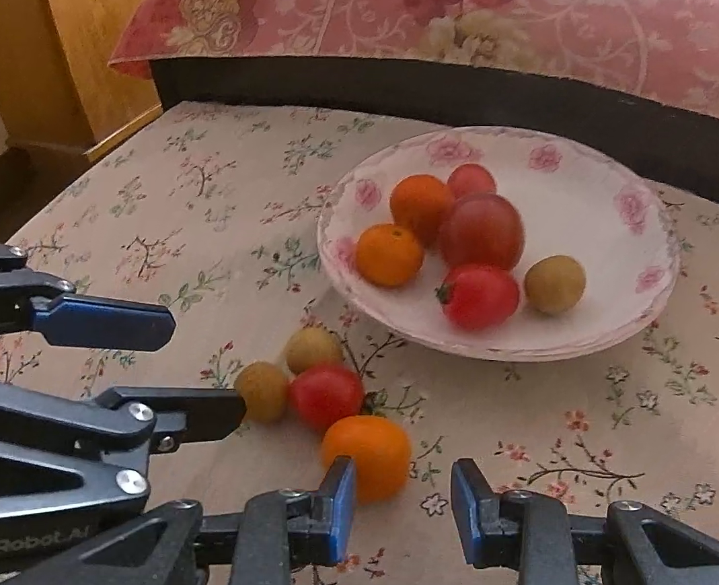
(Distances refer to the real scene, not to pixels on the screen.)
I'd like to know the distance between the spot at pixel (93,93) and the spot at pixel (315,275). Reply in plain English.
The spot at pixel (93,93) and the spot at pixel (315,275) sit about 72.3cm from each other.
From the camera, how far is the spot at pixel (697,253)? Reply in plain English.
Measured from the camera, the spot at pixel (697,253) is 24.6cm away.
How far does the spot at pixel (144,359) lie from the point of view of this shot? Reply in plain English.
Along the camera's viewing axis, the spot at pixel (144,359) is 24.7cm out.
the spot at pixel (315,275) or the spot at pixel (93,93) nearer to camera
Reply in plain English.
Comparing the spot at pixel (315,275) and the spot at pixel (93,93), the smaller distance from the camera belongs to the spot at pixel (315,275).
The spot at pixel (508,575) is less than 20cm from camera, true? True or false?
true
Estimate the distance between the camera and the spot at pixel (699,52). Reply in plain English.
From the lens, the spot at pixel (699,52) is about 24.0cm away.
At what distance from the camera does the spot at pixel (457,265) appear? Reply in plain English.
The distance between the lens and the spot at pixel (457,265) is 23.1cm.
